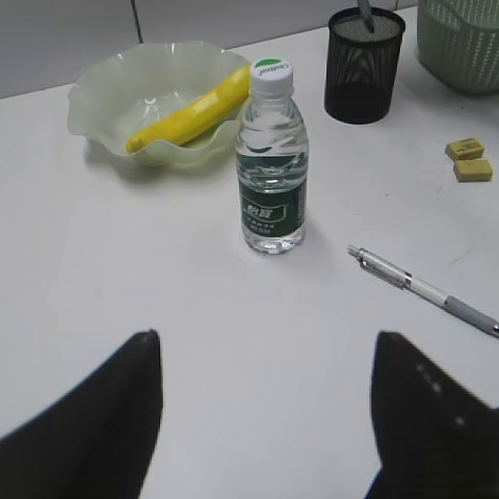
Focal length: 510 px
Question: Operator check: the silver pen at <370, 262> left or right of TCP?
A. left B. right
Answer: B.

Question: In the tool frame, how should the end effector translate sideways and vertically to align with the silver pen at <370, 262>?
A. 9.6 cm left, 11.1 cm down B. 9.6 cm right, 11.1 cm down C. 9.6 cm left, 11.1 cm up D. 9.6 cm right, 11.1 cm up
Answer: B.

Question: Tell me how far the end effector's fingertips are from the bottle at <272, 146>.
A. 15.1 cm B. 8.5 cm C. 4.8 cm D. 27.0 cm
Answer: D.

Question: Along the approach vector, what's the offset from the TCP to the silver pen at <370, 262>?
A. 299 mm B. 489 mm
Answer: A.

